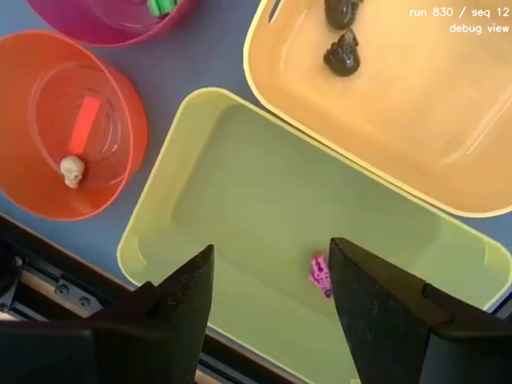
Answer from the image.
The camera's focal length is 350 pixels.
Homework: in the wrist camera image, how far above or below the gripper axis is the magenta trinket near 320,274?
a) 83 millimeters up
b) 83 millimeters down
b
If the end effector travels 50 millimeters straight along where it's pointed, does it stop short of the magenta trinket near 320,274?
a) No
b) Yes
b
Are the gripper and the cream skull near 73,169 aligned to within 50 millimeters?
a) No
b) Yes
a
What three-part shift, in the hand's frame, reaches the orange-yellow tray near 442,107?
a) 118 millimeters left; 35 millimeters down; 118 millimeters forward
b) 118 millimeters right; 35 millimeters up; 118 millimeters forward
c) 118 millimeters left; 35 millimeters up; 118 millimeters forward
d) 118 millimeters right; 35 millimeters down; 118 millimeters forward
b
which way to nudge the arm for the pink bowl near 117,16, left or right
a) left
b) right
a
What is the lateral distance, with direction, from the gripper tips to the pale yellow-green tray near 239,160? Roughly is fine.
5 millimeters left.
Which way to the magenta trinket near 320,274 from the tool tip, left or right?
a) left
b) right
b
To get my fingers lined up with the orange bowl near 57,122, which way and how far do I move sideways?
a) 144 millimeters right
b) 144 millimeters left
b
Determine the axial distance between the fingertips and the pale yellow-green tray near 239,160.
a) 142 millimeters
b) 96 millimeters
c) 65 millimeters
a
